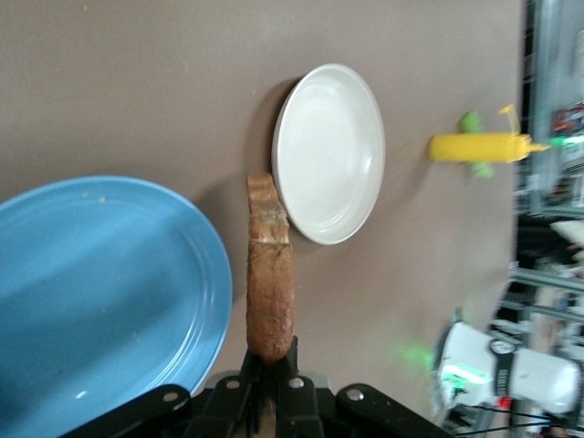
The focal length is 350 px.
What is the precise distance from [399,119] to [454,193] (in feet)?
1.034

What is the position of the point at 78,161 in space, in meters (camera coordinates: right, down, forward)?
(-0.144, -0.041, 0.234)

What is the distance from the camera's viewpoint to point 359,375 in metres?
0.553

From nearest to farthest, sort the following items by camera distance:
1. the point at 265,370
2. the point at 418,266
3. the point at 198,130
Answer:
1. the point at 265,370
2. the point at 198,130
3. the point at 418,266

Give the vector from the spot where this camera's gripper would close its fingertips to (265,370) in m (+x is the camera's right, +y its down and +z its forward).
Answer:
(-0.001, -0.006, -0.030)

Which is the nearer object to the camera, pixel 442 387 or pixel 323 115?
pixel 323 115

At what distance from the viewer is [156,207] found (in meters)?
0.262

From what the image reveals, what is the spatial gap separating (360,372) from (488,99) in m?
0.751

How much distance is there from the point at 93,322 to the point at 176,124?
0.159 meters

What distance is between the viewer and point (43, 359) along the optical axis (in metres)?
0.221

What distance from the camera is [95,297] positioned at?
0.240 m

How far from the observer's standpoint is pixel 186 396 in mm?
111

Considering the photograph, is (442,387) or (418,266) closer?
(418,266)

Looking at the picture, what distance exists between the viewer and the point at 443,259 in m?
0.777

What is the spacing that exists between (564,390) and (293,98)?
778 millimetres

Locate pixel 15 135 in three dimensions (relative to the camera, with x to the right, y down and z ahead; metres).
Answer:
(-0.166, -0.052, 0.209)

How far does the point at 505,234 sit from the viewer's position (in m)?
1.226

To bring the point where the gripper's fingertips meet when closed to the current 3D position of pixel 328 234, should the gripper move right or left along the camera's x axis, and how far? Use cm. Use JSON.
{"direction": "right", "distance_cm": 5.0}

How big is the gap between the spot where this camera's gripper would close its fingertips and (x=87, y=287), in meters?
0.149

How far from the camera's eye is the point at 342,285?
0.489m

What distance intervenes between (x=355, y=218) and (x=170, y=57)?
282 mm

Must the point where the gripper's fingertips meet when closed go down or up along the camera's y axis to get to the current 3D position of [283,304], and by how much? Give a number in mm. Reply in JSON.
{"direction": "up", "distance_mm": 31}

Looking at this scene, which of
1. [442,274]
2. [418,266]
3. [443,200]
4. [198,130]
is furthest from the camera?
[442,274]

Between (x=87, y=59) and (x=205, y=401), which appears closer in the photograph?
(x=205, y=401)

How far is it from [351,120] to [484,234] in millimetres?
769

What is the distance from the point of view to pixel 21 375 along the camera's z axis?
0.213 metres

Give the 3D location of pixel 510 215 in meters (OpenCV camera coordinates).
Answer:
(0.764, -0.025, 1.243)
